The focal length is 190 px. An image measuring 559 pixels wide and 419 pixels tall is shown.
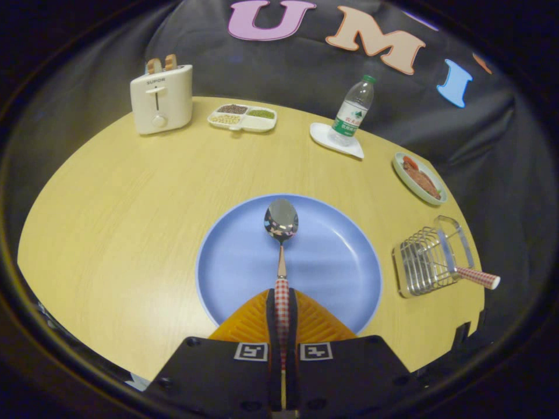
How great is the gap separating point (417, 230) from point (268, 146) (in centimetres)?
36.6

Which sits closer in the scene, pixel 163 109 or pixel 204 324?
pixel 204 324

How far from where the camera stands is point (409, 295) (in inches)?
7.71

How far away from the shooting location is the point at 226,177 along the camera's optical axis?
11.49 inches

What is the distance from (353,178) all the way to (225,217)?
0.287 metres

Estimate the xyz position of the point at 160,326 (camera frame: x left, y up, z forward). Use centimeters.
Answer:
(12.9, -14.1, 13.6)

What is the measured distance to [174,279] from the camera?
17.8 centimetres

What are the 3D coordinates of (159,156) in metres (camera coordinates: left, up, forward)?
(0.222, 0.116, 0.291)

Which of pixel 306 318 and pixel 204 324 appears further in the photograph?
pixel 204 324

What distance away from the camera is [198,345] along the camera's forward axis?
5.9 cm

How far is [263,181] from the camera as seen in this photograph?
12.01 inches

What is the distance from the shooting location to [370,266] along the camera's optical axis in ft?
0.685

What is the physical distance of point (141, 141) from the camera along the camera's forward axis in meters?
0.309

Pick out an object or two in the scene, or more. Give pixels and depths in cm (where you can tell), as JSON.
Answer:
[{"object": "spoon", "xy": [281, 221]}, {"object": "blue plate", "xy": [233, 262], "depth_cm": 19.7}, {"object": "wire cutlery holder", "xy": [431, 256]}]

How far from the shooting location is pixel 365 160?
449 millimetres

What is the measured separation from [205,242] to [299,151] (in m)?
0.298

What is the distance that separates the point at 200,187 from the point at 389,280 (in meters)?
0.321

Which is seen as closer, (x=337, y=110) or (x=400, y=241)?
(x=400, y=241)
